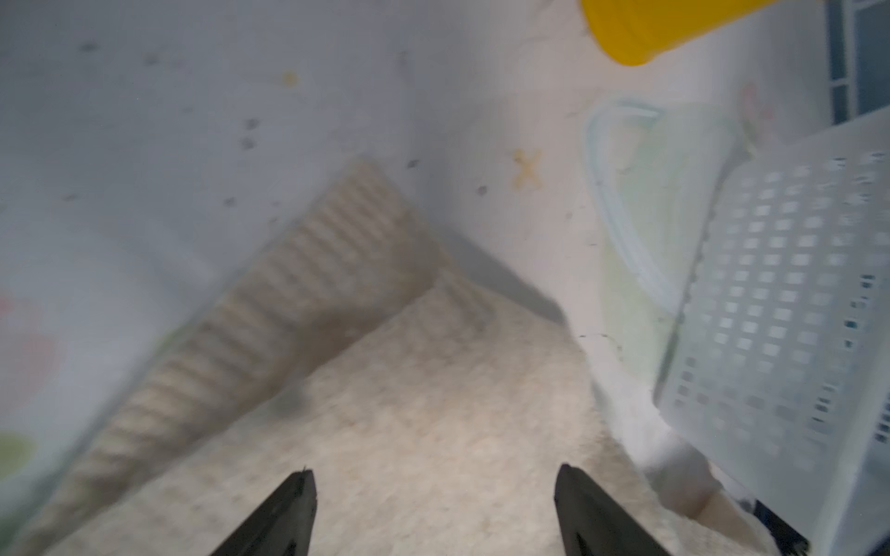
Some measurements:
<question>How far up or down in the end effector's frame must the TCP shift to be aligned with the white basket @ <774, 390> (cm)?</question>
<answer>The gripper should go 3.6 cm down.</answer>
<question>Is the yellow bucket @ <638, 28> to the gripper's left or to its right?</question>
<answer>For the yellow bucket @ <638, 28>, it's right.</answer>
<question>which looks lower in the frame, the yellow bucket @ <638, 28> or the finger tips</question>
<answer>In the frame, the finger tips appear lower than the yellow bucket @ <638, 28>.</answer>
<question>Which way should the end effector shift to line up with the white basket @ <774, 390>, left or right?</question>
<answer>Going by the photo, right.</answer>
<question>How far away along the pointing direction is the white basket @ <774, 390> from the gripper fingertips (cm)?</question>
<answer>7.1 cm.</answer>
